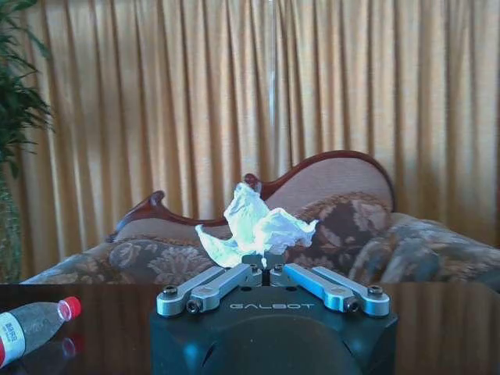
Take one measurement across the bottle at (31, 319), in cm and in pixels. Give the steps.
Actual span ≈ 6.0 cm
Edge pixels: (24, 305), (45, 344)
Span in the image = sqrt((45 - 24)^2 + (344 - 305)^2) = 44 px
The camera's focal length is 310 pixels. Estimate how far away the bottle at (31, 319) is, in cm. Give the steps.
Distance from the camera = focal length * actual span / span in the image = 310 * 6.0 / 44 = 42.3 cm
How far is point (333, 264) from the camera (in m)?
1.431
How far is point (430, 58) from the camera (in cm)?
216.1
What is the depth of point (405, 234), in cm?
133.7
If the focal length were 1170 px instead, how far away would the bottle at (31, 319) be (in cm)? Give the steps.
Distance from the camera = focal length * actual span / span in the image = 1170 * 6.0 / 44 = 159.5 cm
